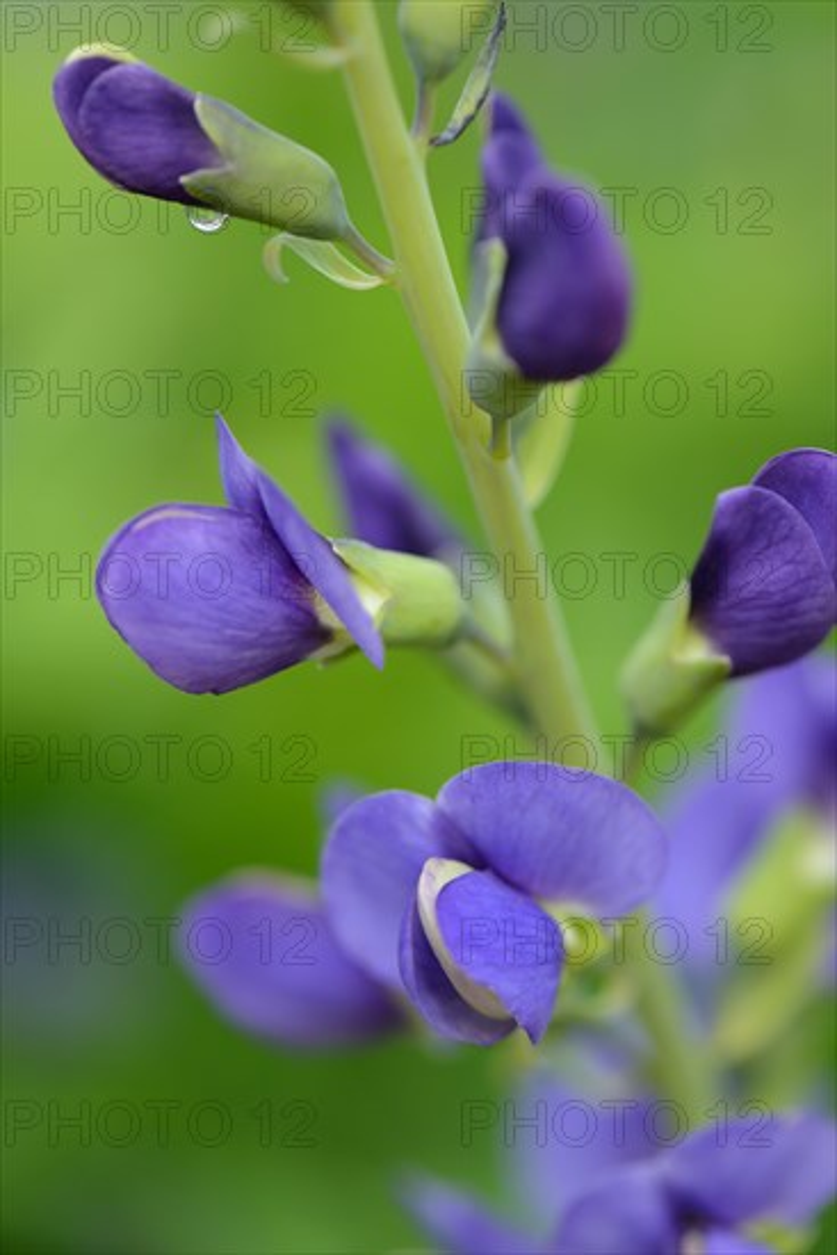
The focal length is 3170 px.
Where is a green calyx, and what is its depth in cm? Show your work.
Position in the image: (267, 176)
Edge pixels: (194, 110), (350, 231)
Span in the image = √((350 − 194)² + (231 − 110)²) = 197 px
True span ≈ 1.4 cm
Depth = focal length × true span ÷ span in the image = 3170 × 1.4 ÷ 197 = 22.5 cm
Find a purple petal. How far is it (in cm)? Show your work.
Position in the image: (297, 541)
Edge pixels: (217, 420), (382, 665)
Span in the image = √((382 − 217)² + (665 − 420)²) = 295 px
True span ≈ 2.1 cm
Depth = focal length × true span ÷ span in the image = 3170 × 2.1 ÷ 295 = 22.6 cm
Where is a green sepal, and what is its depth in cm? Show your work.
Position in the image: (489, 350)
Edge pixels: (484, 240), (505, 441)
Span in the image = √((505 − 484)² + (441 − 240)²) = 202 px
True span ≈ 1.4 cm
Depth = focal length × true span ÷ span in the image = 3170 × 1.4 ÷ 202 = 22.0 cm
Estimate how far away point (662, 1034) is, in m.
0.251
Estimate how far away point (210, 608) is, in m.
0.224
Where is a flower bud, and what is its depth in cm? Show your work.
Position in the image: (192, 147)
Edge pixels: (55, 83), (347, 220)
Span in the image = √((347 − 55)² + (220 − 83)²) = 323 px
True span ≈ 2.3 cm
Depth = focal length × true span ÷ span in the image = 3170 × 2.3 ÷ 323 = 22.6 cm
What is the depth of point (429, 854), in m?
0.230
